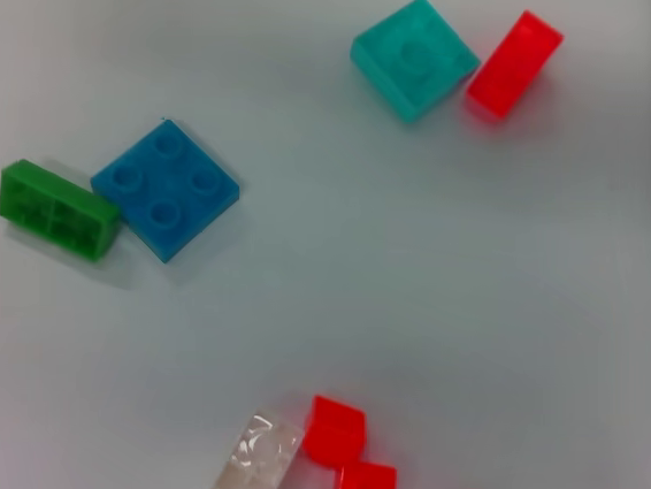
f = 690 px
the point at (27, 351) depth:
194mm
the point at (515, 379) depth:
214mm
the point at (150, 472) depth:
188mm
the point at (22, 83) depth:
221mm
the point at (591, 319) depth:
225mm
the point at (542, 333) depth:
221mm
